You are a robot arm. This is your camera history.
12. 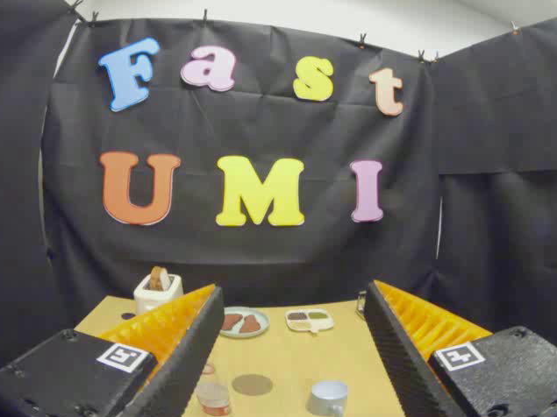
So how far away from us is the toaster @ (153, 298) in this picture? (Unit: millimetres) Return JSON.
{"answer_mm": 744}
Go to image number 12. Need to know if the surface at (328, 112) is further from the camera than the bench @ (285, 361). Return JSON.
{"answer": true}
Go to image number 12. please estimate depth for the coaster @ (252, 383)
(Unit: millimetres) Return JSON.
{"answer_mm": 549}
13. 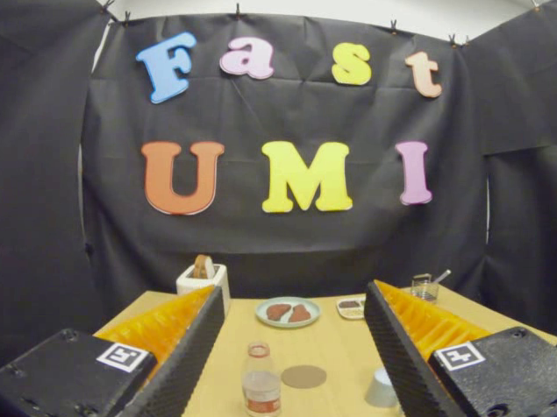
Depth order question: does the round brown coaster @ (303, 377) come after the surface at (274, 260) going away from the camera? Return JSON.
{"answer": false}
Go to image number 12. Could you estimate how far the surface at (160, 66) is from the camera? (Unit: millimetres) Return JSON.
{"answer_mm": 973}
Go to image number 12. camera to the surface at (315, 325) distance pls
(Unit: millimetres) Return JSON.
{"answer_mm": 847}
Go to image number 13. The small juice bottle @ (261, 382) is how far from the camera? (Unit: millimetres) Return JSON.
{"answer_mm": 368}
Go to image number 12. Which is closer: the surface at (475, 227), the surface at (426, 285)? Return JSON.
{"answer": "surface at (475, 227)"}
